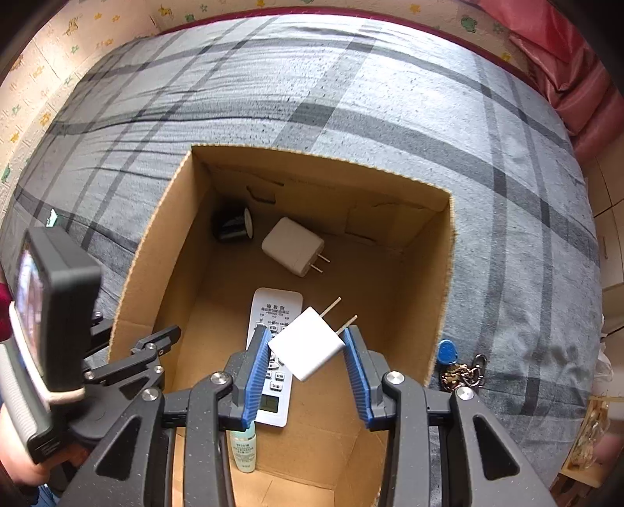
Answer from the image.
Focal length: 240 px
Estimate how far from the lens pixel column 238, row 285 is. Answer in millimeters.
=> 248
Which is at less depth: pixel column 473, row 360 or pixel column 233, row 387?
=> pixel column 233, row 387
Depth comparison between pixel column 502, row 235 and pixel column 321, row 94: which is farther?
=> pixel column 321, row 94
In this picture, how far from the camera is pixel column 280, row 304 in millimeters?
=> 218
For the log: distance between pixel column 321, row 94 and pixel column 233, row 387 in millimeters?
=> 414
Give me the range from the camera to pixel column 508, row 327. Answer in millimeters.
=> 214
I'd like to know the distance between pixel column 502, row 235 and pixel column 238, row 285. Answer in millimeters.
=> 342
